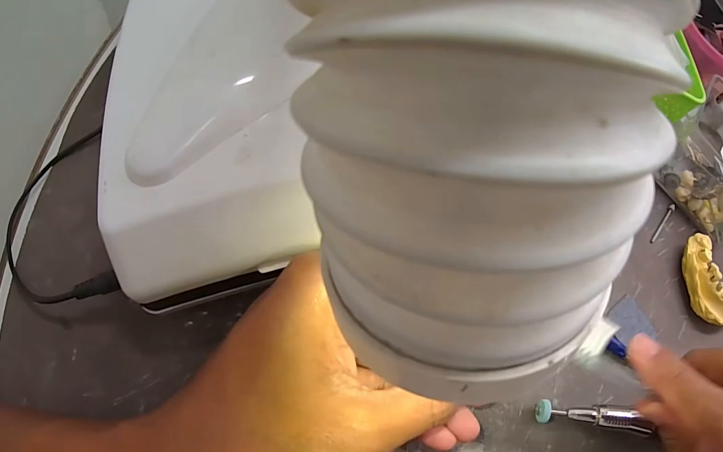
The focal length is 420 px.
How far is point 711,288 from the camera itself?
192 mm

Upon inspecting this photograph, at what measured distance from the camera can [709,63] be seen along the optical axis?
255 millimetres

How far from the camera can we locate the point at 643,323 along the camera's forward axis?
7.86 inches

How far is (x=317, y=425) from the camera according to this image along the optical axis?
0.109m

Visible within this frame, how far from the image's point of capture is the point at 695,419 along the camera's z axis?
9.9 cm

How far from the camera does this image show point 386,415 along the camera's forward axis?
11.7 centimetres

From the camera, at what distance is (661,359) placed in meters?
0.119

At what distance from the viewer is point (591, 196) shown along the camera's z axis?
0.045 m

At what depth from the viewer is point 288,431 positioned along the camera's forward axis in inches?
4.21
